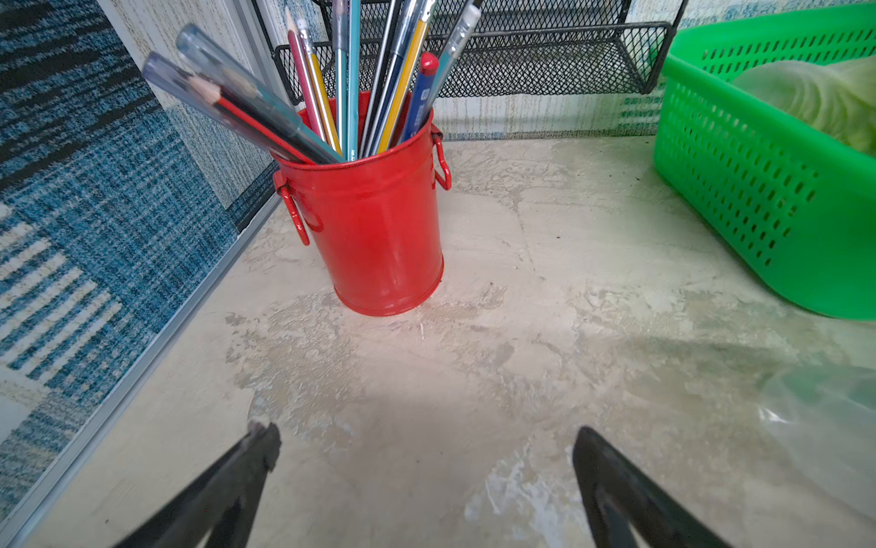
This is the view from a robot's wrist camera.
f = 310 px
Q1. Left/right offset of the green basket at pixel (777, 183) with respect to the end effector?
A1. right by 20.1 cm

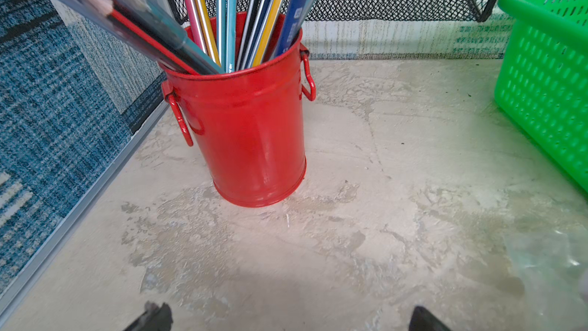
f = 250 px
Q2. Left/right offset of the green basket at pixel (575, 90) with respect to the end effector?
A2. right by 20.3 cm

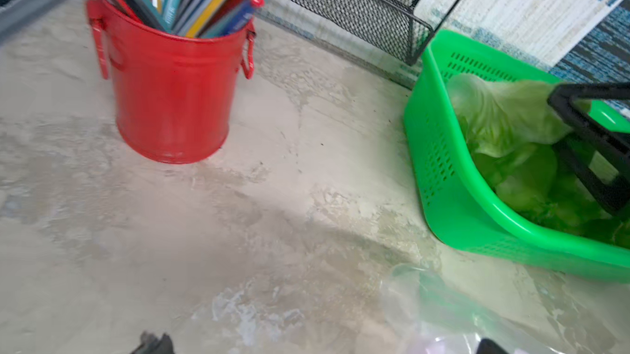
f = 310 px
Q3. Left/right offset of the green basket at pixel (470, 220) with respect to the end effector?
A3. right by 12.6 cm

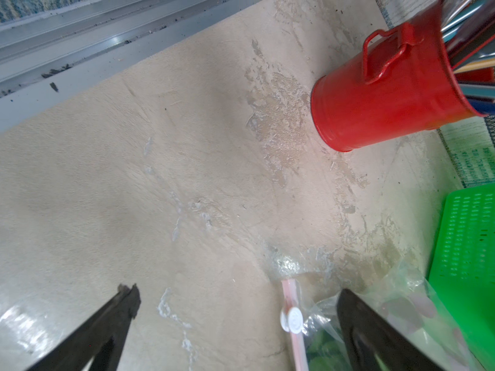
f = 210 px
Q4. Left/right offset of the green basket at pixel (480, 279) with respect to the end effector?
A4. right by 29.4 cm

